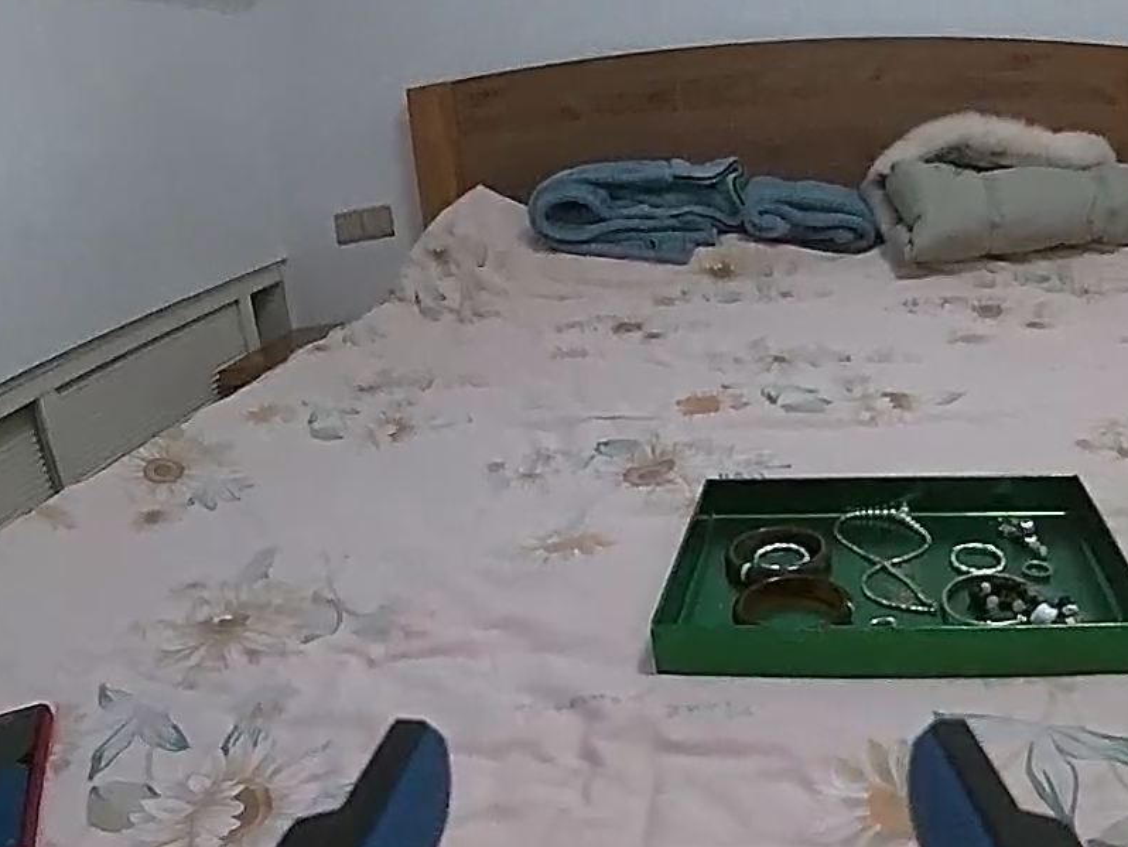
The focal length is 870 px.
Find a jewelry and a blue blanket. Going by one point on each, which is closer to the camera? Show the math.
Jewelry: at (775, 597), depth ≈ 56.8 cm
Blue blanket: at (609, 208), depth ≈ 163.3 cm
Comparison: 56.8 < 163.3
Closer to the camera: jewelry
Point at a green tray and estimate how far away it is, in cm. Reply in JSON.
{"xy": [696, 642], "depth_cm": 49.8}
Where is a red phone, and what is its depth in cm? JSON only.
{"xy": [4, 757], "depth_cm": 44.2}
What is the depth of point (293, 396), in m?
1.11
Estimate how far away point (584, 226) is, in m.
1.63
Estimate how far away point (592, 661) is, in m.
0.53
